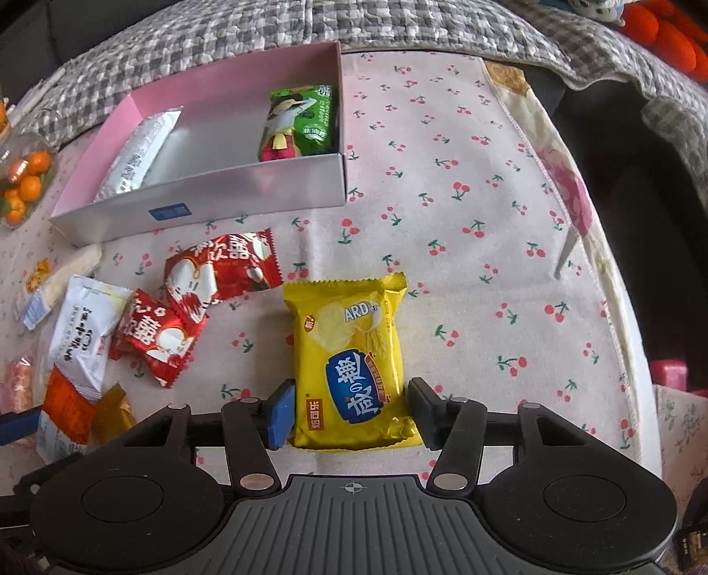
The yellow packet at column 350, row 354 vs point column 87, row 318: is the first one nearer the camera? Yes.
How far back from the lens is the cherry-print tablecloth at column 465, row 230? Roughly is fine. Approximately 0.20 m.
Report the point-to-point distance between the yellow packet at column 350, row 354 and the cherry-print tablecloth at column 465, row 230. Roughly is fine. Approximately 0.12 m.
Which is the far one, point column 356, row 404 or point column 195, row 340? Point column 195, row 340.
